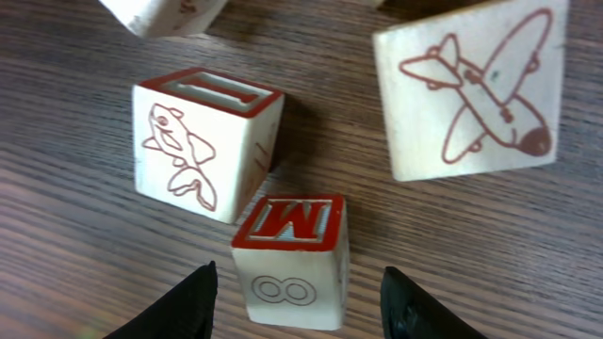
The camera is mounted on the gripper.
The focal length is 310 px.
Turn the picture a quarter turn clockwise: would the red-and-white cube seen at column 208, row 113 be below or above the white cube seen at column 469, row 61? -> above
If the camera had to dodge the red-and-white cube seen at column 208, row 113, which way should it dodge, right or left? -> right
